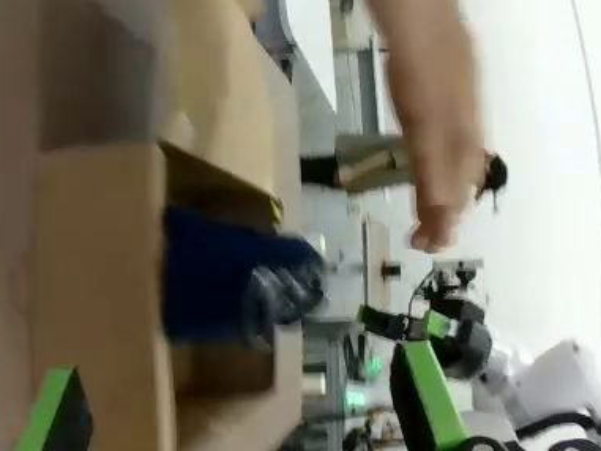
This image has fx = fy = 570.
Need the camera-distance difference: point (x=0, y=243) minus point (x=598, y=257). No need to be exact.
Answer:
-3.5 m.
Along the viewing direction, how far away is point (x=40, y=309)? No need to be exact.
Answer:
0.3 m.
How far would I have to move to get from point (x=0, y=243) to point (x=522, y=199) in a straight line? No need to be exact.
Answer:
4.1 m.
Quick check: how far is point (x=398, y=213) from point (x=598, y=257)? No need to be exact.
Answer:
1.5 m.
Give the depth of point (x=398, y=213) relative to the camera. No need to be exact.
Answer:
4.1 m.
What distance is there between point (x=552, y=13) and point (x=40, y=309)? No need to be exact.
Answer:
4.5 m.
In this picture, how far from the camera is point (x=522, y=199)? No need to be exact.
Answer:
3.9 m.
